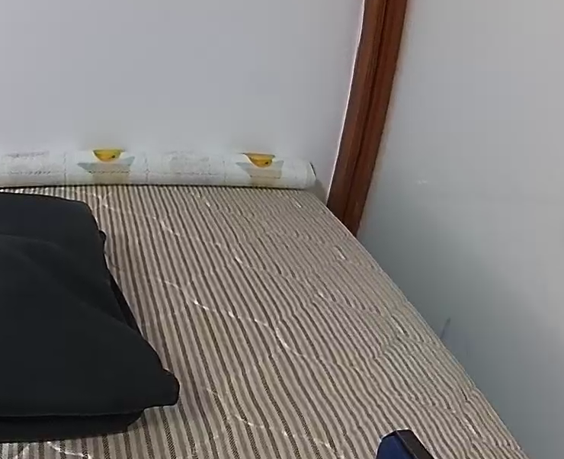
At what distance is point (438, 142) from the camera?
2.338ft

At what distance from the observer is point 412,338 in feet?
1.73

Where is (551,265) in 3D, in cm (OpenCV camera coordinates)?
(34.7, 3.1, 52.6)

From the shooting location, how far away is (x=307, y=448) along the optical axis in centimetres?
35.4

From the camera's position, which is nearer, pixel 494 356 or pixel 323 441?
pixel 323 441

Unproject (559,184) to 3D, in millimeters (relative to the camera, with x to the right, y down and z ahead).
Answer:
(353, -67, 515)

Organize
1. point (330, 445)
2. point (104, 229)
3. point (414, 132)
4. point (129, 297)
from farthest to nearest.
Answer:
1. point (414, 132)
2. point (104, 229)
3. point (129, 297)
4. point (330, 445)

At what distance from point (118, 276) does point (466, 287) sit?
48.7cm

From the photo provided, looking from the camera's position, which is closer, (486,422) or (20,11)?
(486,422)

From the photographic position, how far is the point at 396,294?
602mm

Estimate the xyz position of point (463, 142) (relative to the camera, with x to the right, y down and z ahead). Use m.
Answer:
(0.278, -0.136, 0.665)

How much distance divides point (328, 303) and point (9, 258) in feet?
1.16

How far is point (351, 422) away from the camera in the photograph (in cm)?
39.2

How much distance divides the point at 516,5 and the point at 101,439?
710 mm

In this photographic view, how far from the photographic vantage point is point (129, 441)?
12.25 inches

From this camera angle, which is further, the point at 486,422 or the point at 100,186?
the point at 100,186

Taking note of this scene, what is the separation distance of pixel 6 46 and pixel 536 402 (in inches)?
35.11

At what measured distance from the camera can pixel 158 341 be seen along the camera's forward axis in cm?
42.3

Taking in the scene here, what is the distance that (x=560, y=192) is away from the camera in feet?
1.69

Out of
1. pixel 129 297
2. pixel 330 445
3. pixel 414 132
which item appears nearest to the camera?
pixel 330 445

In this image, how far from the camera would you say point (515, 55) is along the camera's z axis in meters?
0.56

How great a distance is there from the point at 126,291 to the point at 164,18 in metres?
0.43

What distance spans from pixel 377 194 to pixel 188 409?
593mm
